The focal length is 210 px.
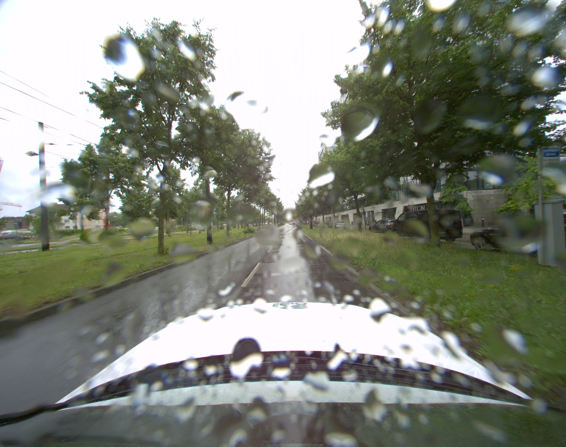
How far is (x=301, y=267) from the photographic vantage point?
23.4 feet

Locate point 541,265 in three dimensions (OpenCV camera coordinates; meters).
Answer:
(6.62, 1.10, 5.51)

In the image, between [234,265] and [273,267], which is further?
[234,265]

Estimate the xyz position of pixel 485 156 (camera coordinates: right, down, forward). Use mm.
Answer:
(6712, -2180, 7147)

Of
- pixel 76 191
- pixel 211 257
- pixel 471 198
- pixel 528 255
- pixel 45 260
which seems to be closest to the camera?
pixel 528 255

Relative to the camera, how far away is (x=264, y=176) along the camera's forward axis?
63.3 feet

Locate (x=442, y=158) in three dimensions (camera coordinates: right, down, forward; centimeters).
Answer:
(577, -234, 785)

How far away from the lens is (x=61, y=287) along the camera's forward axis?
4827 mm

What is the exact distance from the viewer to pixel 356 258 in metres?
6.95

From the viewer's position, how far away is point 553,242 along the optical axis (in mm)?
5452

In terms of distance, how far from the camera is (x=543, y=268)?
4.85 metres

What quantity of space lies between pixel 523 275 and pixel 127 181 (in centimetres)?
2814

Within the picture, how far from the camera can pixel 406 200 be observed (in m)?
34.9

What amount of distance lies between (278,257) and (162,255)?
498 centimetres

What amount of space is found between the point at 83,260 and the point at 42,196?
9412 mm

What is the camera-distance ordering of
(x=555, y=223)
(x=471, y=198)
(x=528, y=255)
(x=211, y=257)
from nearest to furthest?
(x=555, y=223)
(x=528, y=255)
(x=211, y=257)
(x=471, y=198)

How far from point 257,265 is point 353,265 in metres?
3.36

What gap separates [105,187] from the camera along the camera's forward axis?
59.7ft

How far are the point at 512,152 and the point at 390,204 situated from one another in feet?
118

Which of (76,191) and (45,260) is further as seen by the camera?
(76,191)

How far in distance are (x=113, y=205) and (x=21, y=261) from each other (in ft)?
35.7

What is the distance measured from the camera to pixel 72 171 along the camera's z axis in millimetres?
17234

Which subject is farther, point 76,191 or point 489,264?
point 76,191
